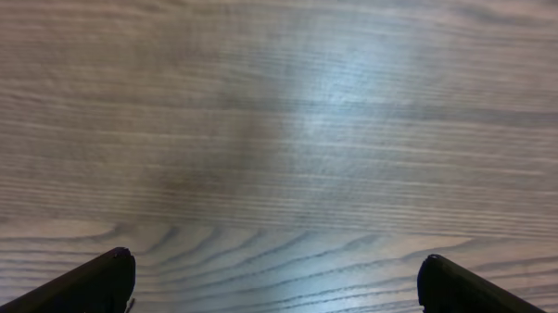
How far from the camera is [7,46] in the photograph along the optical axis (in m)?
0.20

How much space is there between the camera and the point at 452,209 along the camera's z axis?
0.691ft

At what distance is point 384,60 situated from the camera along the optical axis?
0.655ft

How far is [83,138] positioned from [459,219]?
0.27 meters

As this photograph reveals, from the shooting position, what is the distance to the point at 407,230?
21.2cm

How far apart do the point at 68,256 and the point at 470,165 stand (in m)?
0.29

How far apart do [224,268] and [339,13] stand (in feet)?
0.63

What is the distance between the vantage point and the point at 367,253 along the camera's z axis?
214 mm

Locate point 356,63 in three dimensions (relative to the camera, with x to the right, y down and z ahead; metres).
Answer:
(0.051, -0.062, 0.200)

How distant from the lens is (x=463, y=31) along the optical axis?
19.8 cm

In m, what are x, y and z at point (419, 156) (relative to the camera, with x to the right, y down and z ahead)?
(0.097, 0.000, 0.206)

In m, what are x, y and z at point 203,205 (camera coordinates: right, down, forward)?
(-0.053, 0.034, 0.210)

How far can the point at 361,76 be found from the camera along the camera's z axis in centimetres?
20.1

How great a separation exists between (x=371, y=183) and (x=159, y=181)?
0.15 m

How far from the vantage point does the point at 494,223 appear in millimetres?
212

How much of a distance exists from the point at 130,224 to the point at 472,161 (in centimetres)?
24.3

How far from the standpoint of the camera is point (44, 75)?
0.657 ft

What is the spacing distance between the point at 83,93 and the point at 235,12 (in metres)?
0.12
